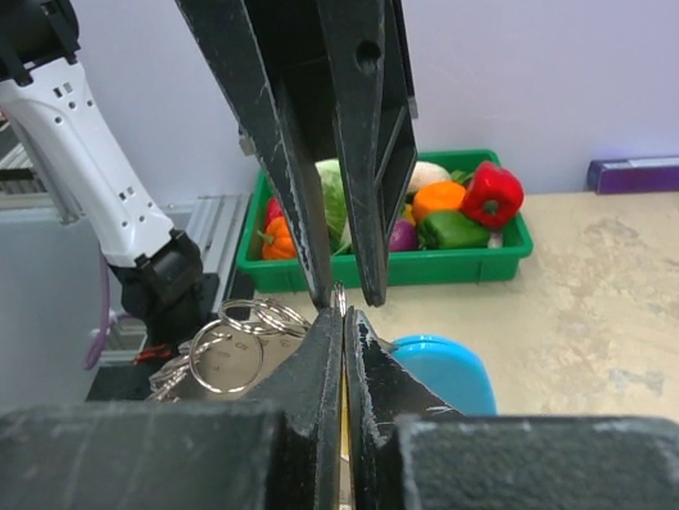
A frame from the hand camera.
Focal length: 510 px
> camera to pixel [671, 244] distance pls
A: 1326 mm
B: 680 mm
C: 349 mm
B: 680 mm
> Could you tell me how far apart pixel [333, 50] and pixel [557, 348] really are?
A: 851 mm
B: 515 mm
B: 515 mm
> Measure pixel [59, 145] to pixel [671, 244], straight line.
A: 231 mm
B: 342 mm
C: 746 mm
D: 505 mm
C: 746 mm
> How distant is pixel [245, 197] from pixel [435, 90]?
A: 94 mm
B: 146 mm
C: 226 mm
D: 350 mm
D: 350 mm
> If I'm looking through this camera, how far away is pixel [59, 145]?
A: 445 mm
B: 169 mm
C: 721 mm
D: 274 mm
A: 445 mm
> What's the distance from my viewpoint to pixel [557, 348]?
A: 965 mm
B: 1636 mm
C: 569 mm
C: 569 mm
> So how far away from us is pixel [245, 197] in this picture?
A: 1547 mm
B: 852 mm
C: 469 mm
B: 852 mm
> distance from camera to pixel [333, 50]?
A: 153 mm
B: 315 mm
A: 153 mm
